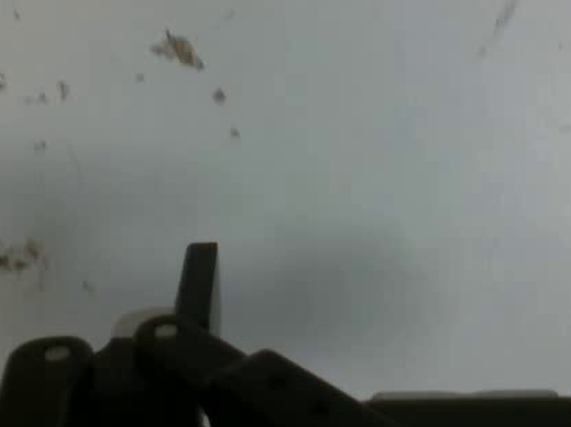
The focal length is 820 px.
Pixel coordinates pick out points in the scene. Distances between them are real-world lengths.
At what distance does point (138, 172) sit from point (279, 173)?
0.163ft

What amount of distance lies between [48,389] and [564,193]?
215 mm

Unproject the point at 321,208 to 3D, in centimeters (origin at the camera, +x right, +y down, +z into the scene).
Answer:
(1.3, -0.2, 29.0)

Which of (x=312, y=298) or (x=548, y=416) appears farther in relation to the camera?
(x=312, y=298)

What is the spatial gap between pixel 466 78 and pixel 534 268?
70 millimetres

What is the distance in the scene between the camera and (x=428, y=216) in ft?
0.948

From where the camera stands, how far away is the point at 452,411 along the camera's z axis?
0.385ft

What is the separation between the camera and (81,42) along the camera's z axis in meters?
0.289

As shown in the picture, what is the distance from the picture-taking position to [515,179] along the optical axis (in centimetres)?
28.8

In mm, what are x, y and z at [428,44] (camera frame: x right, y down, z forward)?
(50, -59, 287)

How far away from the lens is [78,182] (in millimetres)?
291

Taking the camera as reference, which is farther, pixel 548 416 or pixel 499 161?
pixel 499 161

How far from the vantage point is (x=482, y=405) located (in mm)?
118

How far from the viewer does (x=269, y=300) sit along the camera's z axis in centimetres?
29.1

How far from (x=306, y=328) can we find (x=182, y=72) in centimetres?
10.0

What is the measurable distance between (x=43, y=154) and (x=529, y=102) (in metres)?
0.171

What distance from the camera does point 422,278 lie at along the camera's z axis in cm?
29.0

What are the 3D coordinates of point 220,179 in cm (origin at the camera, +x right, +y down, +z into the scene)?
(-2.3, -1.2, 29.0)

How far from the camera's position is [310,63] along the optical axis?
28.8 cm

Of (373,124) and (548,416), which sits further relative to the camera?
(373,124)

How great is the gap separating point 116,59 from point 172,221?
61mm
